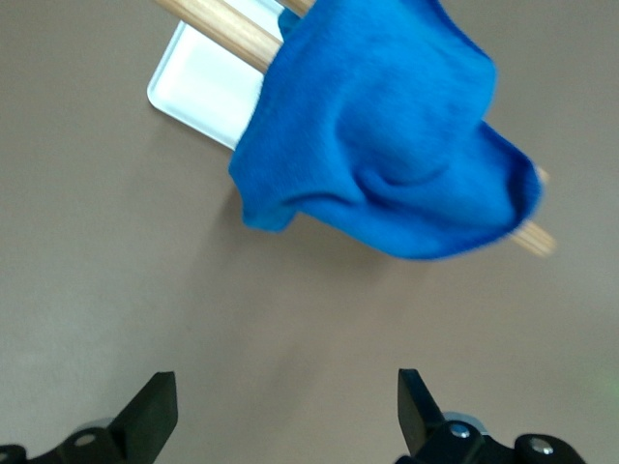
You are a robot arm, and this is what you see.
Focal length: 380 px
Straight-line distance, the rod at pixel column 218, row 24 to pixel column 196, row 359 in cm?

About 24.8 centimetres, straight-line.

